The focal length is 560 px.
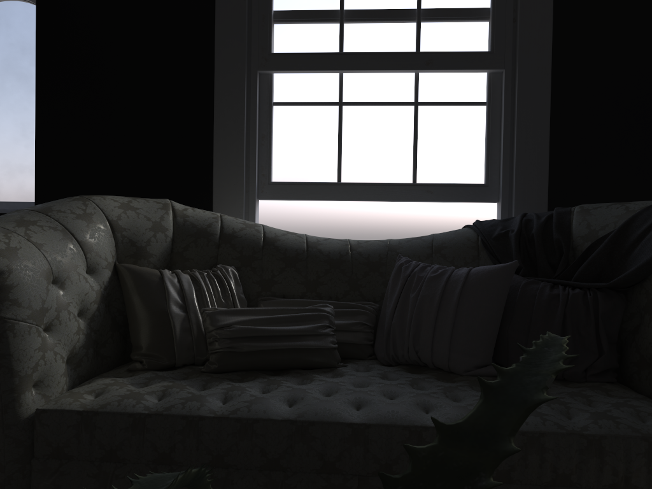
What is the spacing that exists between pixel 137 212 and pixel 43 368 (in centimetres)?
86

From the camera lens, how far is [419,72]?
319cm

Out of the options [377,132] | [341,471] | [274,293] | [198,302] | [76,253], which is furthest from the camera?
[377,132]

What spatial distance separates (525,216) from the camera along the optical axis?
2.62 meters

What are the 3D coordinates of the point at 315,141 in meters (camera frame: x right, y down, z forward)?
(-0.06, -0.66, 3.24)

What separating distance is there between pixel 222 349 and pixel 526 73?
2196 mm

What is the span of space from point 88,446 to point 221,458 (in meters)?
0.41

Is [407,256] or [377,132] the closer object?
[407,256]

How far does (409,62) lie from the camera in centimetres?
311

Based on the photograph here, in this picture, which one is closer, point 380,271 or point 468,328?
point 468,328

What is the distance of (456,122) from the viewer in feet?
10.4

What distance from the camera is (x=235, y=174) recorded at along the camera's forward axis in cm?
317

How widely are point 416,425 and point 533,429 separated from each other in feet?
1.07

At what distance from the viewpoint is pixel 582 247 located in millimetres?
2332

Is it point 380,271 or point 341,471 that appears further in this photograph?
point 380,271

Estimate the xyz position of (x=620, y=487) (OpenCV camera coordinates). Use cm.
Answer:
(82, 65, 157)

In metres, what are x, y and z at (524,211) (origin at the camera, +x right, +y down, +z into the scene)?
(1.08, -0.24, 3.05)

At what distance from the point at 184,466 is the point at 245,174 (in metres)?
1.86

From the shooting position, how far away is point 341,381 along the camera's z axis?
78.3 inches

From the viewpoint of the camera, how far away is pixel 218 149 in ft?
10.4

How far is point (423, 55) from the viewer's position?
10.2 ft

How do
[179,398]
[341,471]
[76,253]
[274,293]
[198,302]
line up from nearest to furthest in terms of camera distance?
[341,471] → [179,398] → [76,253] → [198,302] → [274,293]
